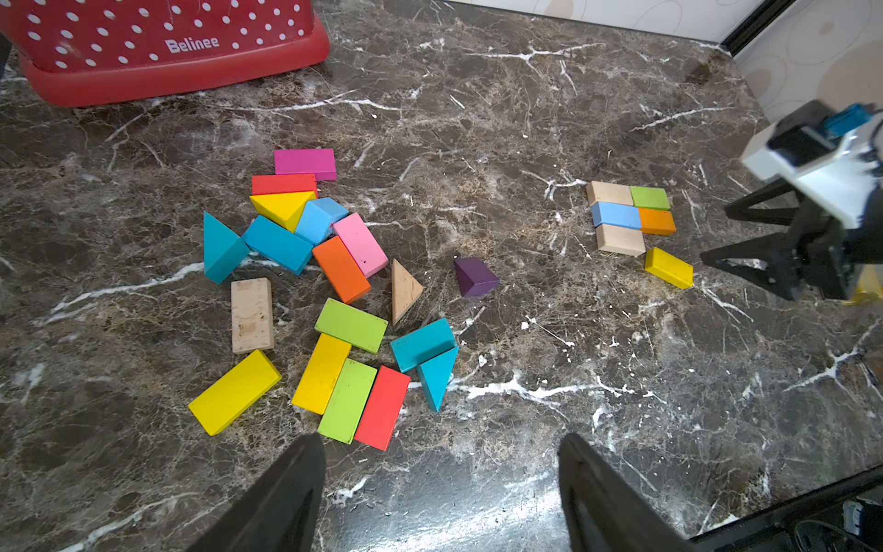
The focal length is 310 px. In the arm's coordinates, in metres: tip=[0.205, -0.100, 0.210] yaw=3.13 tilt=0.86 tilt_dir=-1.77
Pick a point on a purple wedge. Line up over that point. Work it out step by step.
Purple wedge: at (473, 277)
Where the gripper would land: (390, 420)
Gap right in the image ≈ 0.074 m
Gap up in the image ≈ 0.123 m
Image right, in the arm's axes = (cos(yaw), sin(yaw)) = (cos(3.13), sin(3.13)) = (-1.000, 0.012)
Image up, in the arm's axes = (-sin(yaw), cos(yaw)) = (-0.012, -1.000)
Move = gap right * image right + gap up * image up = 0.074 * (-1.000, 0.012) + 0.123 * (-0.012, -1.000) = (-0.075, -0.122) m
Target = tip + move = (0.205, -0.100) + (-0.075, -0.122) = (0.130, -0.222) m
Length of the move = sqrt((-0.075)^2 + (-0.122)^2) = 0.143 m
Lined up already (within 0.02 m)? 0.143 >= 0.02, so no
